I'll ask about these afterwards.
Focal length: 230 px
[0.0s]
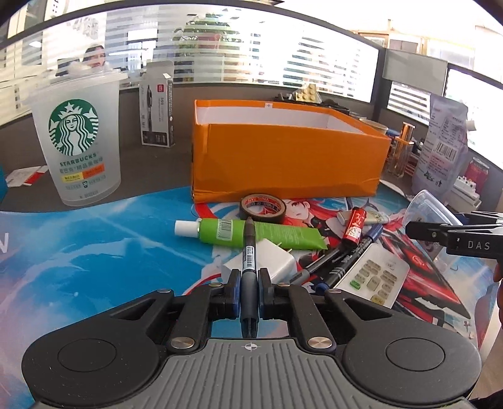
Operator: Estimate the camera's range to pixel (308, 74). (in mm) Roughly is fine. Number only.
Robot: 539
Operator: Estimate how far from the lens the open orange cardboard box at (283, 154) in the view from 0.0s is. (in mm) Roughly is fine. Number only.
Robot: 278
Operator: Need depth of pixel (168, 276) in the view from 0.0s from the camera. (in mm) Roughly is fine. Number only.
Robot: 198
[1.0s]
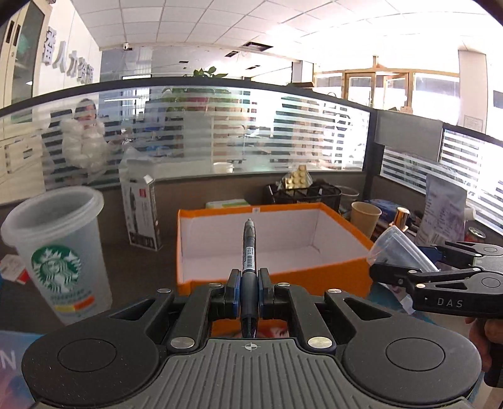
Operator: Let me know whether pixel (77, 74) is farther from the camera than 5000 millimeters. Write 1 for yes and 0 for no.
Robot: 0
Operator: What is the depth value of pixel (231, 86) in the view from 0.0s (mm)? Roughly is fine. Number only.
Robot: 490
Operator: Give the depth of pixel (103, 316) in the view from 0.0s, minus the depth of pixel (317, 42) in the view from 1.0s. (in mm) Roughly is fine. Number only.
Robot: -3306
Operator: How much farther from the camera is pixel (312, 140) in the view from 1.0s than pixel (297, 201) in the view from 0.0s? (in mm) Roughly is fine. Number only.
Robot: 271
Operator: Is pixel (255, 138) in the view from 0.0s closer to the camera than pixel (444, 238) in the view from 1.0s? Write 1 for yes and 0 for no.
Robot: 1
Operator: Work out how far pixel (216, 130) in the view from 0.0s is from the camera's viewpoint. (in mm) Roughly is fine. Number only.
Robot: 246
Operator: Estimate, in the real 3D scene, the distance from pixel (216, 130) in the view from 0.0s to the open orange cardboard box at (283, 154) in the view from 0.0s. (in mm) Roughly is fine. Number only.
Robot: 87
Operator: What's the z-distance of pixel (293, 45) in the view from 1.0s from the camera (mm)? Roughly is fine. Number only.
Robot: 3753
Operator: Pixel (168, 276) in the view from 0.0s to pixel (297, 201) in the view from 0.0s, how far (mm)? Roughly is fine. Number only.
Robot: 199
